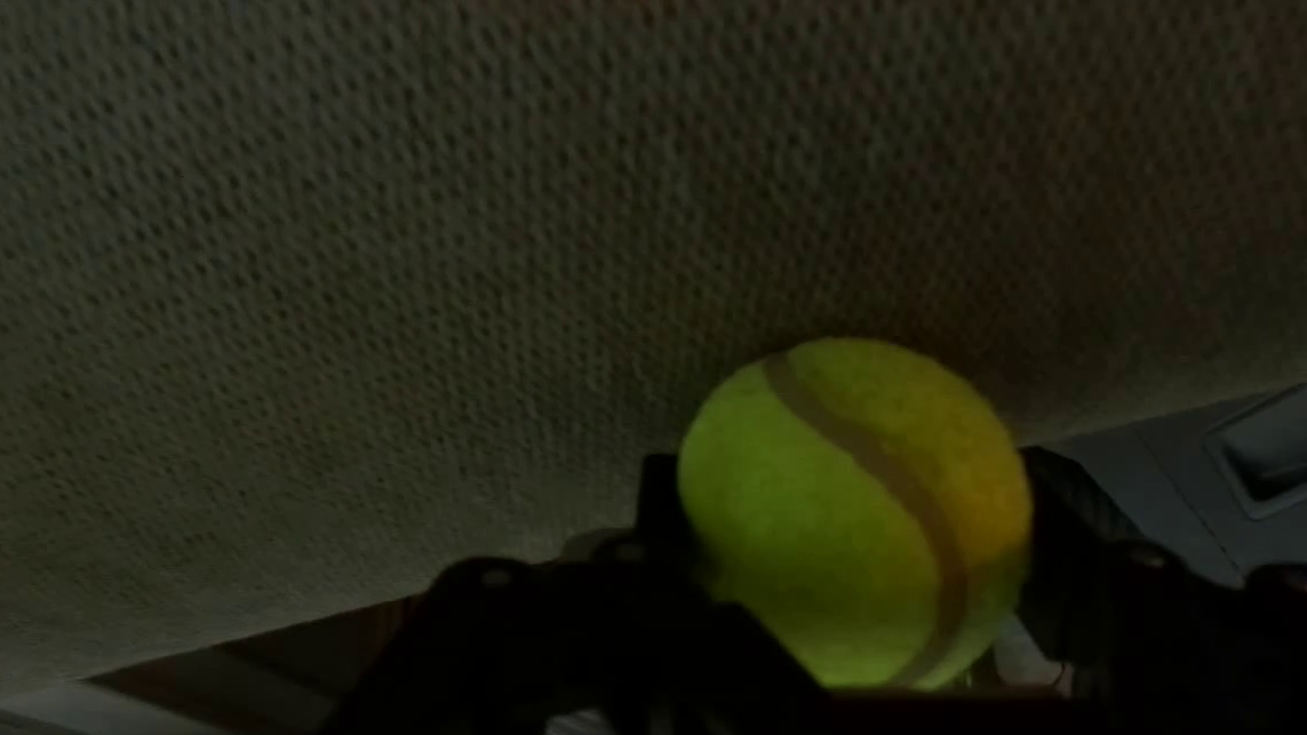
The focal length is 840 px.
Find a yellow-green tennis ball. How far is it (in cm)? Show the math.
Position in the image: (854, 490)
Endpoints: (716, 389), (1003, 620)
Span in the image = √((1003 − 716)² + (620 − 389)²) = 368 px
Real span ≈ 6.1 cm
Distance from the camera = focal length × real span / span in the image = 840 × 6.1 / 368 = 13.9 cm
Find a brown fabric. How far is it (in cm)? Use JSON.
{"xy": [376, 245], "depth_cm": 13.3}
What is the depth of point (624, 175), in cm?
12.7
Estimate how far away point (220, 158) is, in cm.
12.4
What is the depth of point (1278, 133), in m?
0.131
